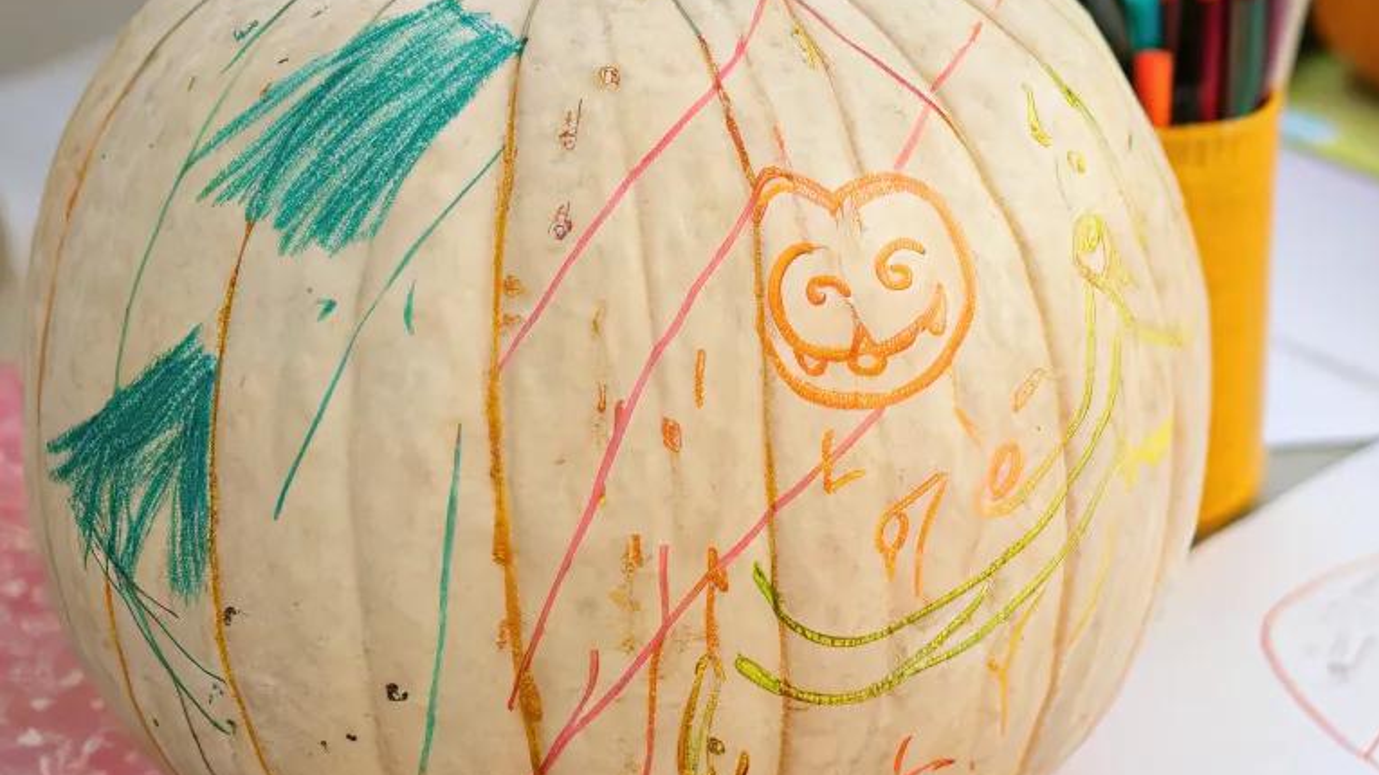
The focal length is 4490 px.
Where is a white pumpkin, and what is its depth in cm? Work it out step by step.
Location: (610, 381)
Endpoints: (29, 406), (1199, 346)
Apparent span = √((1199 − 29)² + (406 − 346)²) = 1172 px
True span ≈ 26.7 cm
Depth = focal length × true span ÷ apparent span = 4490 × 26.7 ÷ 1172 = 102.3 cm
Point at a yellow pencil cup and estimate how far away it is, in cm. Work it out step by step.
Location: (1232, 292)
Endpoints: (1226, 127), (1232, 514)
Apparent span = √((1232 − 1226)² + (514 − 127)²) = 387 px
True span ≈ 10.6 cm
Depth = focal length × true span ÷ apparent span = 4490 × 10.6 ÷ 387 = 123.0 cm
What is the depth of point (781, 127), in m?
1.01
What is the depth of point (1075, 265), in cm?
104.2
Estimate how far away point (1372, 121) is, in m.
1.48
